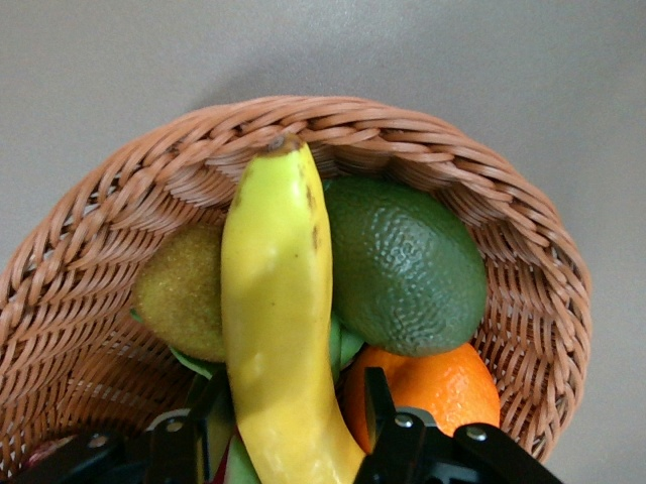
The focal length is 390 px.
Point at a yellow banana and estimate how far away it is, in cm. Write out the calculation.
Location: (279, 304)
Opposite edges: (222, 324), (330, 308)
Size in pixels = sqrt((330 - 222)^2 + (324 - 308)^2) = 109 px
Physical size: about 3.5 cm
Depth = focal length * physical size / size in pixels = 390 * 3.5 / 109 = 12.5 cm
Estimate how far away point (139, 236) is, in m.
0.16
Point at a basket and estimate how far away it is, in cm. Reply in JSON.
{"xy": [91, 292], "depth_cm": 16.4}
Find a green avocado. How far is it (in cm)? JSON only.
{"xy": [404, 261], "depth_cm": 13.6}
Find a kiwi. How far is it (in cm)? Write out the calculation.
Location: (183, 296)
Opposite edges: (175, 231), (178, 349)
Size in pixels = sqrt((178 - 175)^2 + (349 - 231)^2) = 118 px
Physical size: about 4.9 cm
Depth = focal length * physical size / size in pixels = 390 * 4.9 / 118 = 16.2 cm
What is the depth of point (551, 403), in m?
0.17
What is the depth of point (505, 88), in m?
0.19
